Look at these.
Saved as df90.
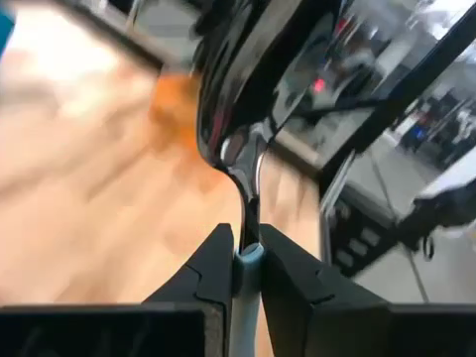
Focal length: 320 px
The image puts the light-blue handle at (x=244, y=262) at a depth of 90 mm.
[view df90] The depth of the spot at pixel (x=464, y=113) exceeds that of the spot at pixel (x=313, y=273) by 4398 mm.
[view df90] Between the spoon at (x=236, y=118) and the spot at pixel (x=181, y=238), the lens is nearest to the spoon at (x=236, y=118).
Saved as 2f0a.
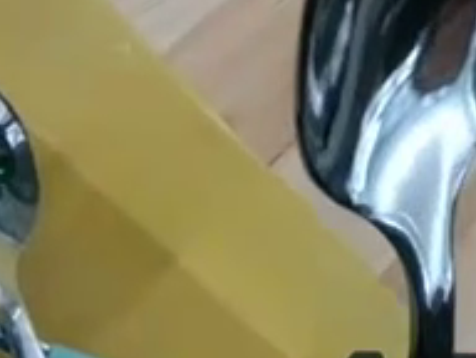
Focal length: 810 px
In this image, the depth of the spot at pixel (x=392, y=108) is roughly 96 mm.
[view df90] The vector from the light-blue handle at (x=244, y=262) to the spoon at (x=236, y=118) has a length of 41 mm.
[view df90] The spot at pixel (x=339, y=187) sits 693 mm from the camera.
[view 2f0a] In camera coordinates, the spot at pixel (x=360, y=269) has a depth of 226 mm.
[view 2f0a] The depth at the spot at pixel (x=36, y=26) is 196 mm.
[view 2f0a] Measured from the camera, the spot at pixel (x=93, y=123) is 199 mm away.
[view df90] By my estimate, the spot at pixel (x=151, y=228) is 372 mm from the camera.
